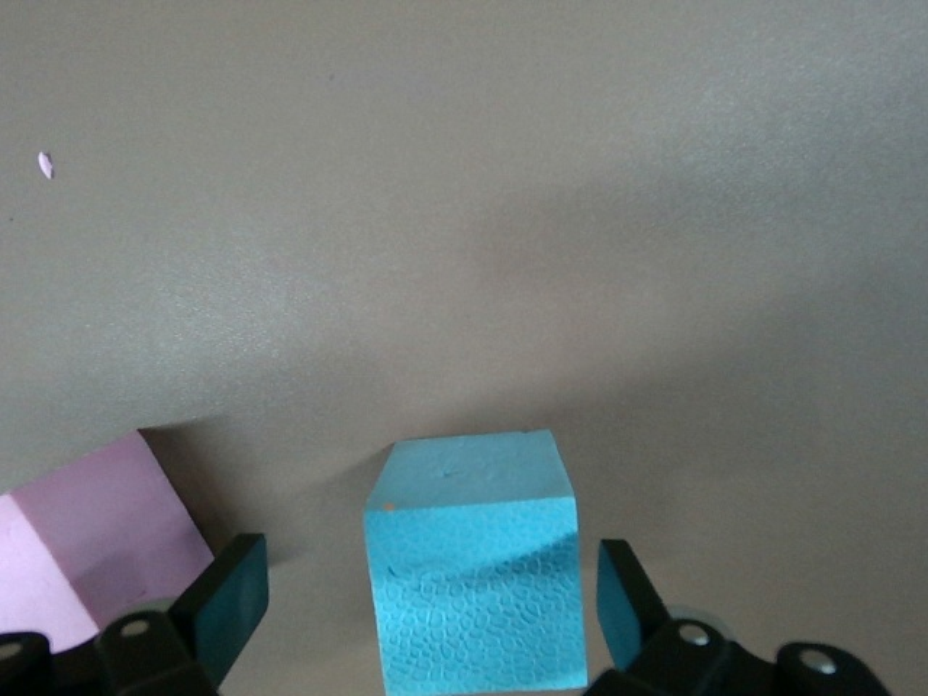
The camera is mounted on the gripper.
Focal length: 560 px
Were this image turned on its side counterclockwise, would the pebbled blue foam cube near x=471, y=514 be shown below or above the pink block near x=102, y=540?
Above

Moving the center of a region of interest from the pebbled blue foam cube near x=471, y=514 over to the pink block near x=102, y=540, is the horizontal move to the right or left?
Left

